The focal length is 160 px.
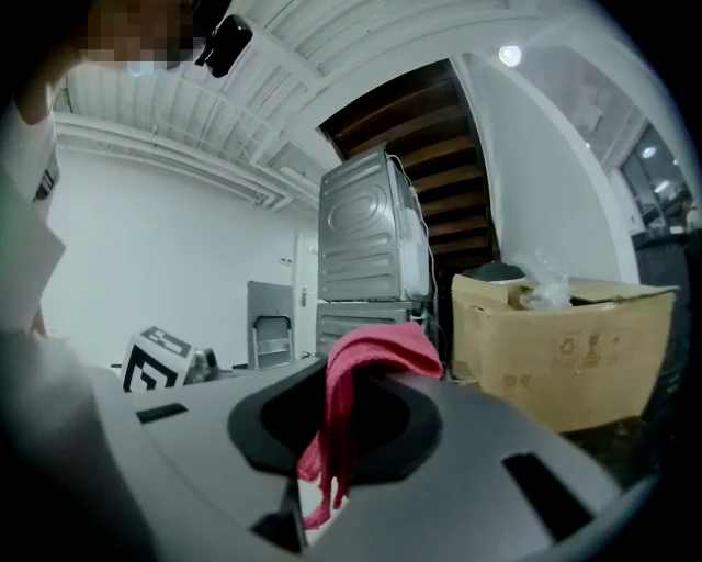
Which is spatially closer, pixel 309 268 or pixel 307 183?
pixel 307 183

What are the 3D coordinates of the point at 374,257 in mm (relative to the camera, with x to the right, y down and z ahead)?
(146, -104, 713)

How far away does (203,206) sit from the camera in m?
1.537

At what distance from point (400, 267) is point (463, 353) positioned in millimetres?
403

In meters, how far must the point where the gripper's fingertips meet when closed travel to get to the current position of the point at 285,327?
2.182

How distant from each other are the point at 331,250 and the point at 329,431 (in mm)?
833

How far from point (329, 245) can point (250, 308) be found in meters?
1.421

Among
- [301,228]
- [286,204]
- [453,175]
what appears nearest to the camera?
[453,175]

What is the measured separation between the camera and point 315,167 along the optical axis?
5.838 feet

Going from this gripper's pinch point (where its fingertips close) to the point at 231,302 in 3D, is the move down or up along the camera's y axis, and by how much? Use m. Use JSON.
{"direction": "down", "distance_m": 0.202}

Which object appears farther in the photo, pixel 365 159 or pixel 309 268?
pixel 309 268

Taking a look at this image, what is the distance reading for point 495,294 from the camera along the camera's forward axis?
55.7cm

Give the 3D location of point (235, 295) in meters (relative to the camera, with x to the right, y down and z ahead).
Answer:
(-1.277, 0.179, 1.807)

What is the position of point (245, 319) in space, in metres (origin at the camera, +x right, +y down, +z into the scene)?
(-1.187, 0.482, 1.865)

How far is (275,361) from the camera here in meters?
1.900

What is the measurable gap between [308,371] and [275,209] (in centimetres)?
262.0

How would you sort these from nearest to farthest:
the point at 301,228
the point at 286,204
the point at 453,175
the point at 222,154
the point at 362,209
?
1. the point at 362,209
2. the point at 453,175
3. the point at 222,154
4. the point at 286,204
5. the point at 301,228

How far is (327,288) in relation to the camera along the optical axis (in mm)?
868

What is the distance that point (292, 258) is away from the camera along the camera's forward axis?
253.1cm

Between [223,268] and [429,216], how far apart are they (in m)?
2.448

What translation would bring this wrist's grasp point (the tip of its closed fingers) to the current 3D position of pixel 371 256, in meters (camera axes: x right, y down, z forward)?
(0.140, -0.163, 0.617)

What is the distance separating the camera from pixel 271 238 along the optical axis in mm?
2274

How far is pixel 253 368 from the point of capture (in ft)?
5.442

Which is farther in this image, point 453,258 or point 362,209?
point 453,258

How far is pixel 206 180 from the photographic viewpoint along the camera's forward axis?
1.427 metres

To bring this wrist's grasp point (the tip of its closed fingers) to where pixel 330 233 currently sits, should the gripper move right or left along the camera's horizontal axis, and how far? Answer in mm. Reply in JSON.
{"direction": "left", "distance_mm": 51}

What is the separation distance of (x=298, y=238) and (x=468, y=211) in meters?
2.386
